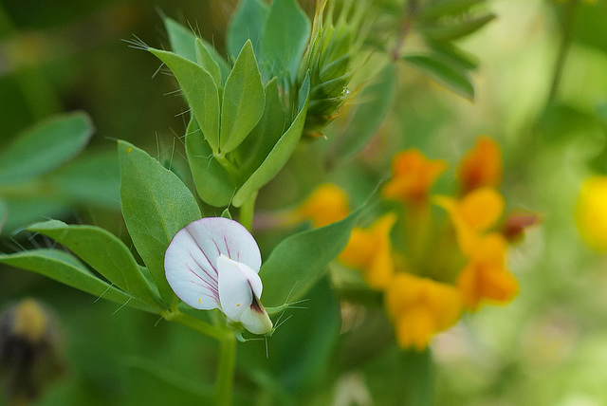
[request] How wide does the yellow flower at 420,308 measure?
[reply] 1.0 cm
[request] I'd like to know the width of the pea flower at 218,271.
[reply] 0.9 cm
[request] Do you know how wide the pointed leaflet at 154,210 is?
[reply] 0.8 cm
